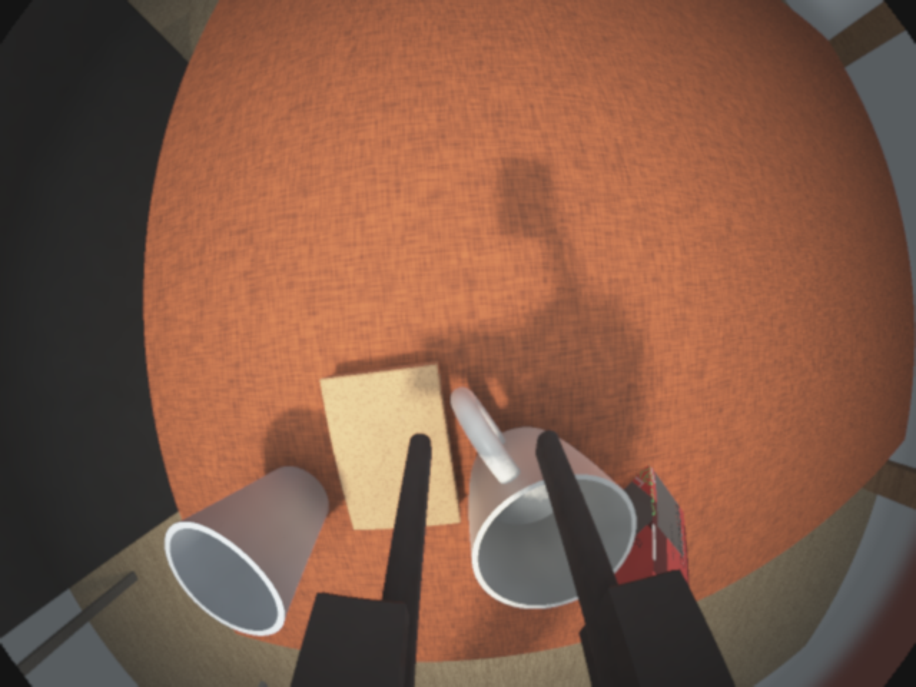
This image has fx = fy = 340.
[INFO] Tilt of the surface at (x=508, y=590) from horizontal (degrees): 89 degrees
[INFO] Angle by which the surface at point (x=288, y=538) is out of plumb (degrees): 6 degrees
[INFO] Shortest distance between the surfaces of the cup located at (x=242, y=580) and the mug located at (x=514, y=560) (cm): 8.2 centimeters
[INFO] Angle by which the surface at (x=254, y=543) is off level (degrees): 84 degrees
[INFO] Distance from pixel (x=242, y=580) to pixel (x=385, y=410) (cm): 13.4 centimeters
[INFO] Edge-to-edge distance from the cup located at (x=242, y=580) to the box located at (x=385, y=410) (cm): 1.9 centimeters
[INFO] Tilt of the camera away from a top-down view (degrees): 2 degrees
